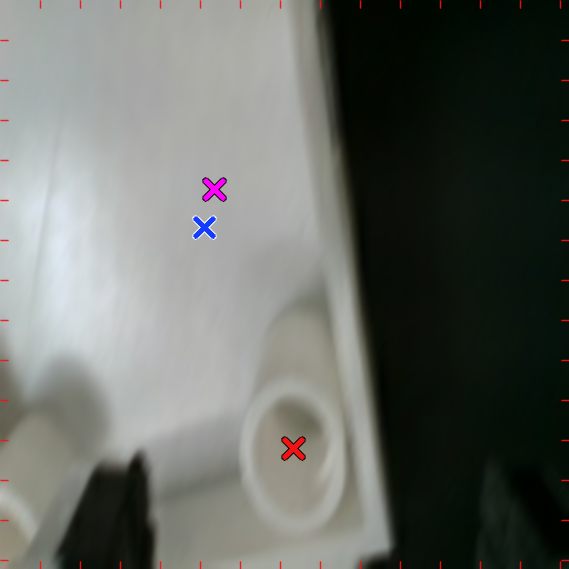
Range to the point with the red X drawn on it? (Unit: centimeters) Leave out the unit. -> 13.9
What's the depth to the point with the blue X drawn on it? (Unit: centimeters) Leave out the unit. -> 14.2
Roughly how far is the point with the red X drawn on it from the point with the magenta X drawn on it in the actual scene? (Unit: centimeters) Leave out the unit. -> 5.7
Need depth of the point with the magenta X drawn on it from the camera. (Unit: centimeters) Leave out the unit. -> 13.8
